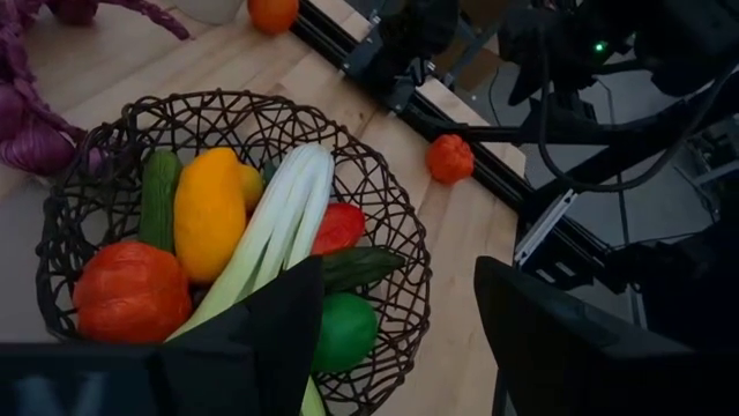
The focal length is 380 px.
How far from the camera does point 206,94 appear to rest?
0.335 metres

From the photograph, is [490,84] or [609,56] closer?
[609,56]

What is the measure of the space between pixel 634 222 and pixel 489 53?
188.3 cm

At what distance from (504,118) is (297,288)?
10.028ft

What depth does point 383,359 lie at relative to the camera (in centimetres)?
34.9

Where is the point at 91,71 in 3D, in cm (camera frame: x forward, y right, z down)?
(40.3, -30.5, -15.3)

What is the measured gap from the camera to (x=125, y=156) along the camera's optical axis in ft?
1.005

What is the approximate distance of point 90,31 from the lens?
423 mm

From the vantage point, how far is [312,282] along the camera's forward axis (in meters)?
0.088

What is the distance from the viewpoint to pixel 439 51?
565 millimetres

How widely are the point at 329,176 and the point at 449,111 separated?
43.5 cm

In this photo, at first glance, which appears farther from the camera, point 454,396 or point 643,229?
point 643,229

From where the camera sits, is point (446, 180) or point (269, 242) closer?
point (269, 242)

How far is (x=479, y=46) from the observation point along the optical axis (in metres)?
2.353

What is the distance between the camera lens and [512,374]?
0.087 metres

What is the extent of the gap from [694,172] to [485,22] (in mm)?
4209

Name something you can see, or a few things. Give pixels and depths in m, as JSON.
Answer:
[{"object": "leek", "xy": [278, 225], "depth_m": 0.325}, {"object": "orange pepper", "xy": [133, 290], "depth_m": 0.238}, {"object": "red pepper", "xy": [337, 225], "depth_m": 0.383}, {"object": "cucumber", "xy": [156, 201], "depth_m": 0.319}]

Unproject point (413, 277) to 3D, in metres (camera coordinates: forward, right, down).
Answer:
(0.463, 0.052, 0.082)
